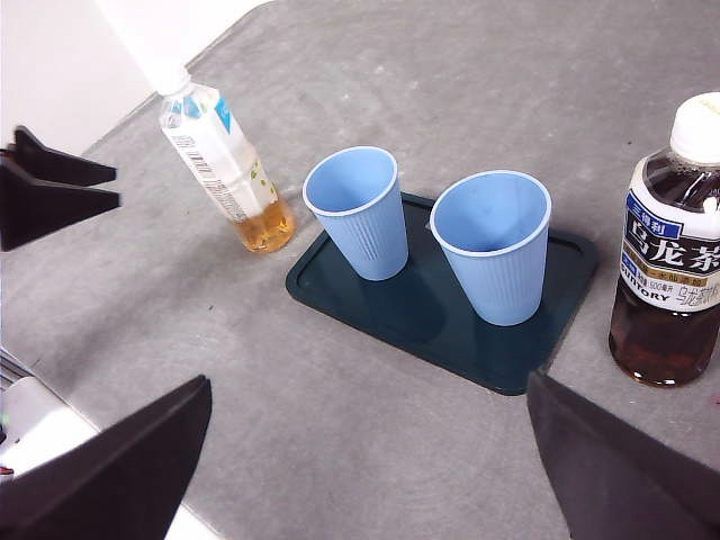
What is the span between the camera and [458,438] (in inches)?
14.80

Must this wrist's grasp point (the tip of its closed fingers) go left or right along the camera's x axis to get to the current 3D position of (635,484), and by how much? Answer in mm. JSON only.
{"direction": "right", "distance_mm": 41}

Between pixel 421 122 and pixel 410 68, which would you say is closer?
pixel 421 122

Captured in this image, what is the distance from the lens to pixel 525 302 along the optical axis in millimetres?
392

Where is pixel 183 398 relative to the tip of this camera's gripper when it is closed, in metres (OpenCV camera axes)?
(-0.040, -0.002, -0.016)

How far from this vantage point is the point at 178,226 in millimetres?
638

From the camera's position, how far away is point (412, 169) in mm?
578

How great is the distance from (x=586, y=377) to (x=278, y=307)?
286 mm

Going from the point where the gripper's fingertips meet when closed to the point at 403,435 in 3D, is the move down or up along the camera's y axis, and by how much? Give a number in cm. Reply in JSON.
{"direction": "down", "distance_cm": 9.9}

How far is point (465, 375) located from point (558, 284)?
0.380 feet

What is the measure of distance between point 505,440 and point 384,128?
1.359 feet

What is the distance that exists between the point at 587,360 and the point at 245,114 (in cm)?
59.5

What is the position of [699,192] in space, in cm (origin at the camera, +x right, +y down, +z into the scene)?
(15.3, -3.5, 23.6)

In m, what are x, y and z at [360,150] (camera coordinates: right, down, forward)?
(-0.008, -0.105, 0.449)

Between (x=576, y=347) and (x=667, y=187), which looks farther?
(x=576, y=347)

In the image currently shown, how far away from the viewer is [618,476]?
8.5 centimetres

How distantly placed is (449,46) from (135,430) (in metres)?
0.72

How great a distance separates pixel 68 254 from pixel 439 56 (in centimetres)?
56.5

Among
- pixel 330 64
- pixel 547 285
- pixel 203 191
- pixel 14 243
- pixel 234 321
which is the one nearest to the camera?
pixel 14 243

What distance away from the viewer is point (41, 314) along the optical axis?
2.007ft

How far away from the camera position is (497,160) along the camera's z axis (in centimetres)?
54.8

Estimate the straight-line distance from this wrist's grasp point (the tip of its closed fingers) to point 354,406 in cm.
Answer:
30.4

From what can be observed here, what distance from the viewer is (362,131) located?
650 millimetres

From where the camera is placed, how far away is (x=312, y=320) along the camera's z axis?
0.48 m

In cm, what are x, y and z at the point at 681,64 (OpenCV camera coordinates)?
(34.2, -22.4, 55.7)

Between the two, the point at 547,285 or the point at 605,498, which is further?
the point at 547,285

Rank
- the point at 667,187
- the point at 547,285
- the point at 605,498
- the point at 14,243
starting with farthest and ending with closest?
the point at 547,285
the point at 14,243
the point at 667,187
the point at 605,498
